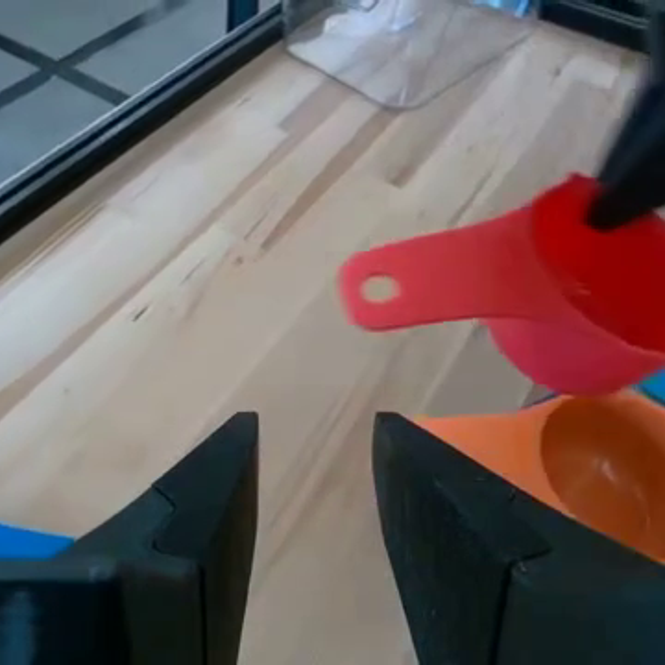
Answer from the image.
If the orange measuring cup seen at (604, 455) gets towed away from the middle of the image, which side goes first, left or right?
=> right
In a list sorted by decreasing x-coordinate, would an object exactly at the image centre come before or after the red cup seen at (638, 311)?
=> after
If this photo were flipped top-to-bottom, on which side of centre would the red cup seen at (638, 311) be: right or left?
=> right
